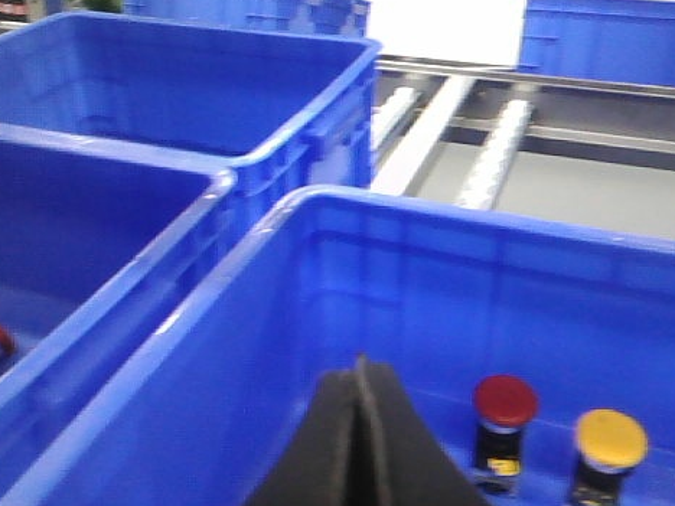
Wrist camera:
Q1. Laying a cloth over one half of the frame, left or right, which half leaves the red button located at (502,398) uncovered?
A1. Left

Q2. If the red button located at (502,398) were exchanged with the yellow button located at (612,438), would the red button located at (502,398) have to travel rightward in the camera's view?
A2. Yes

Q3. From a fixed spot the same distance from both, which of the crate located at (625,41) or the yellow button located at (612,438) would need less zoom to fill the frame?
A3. The crate

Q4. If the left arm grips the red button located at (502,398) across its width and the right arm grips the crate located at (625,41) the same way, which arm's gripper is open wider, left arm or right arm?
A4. Right arm

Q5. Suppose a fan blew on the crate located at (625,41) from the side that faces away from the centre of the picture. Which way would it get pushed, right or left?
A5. Left

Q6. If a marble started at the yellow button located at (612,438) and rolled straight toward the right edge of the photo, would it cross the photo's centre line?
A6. No

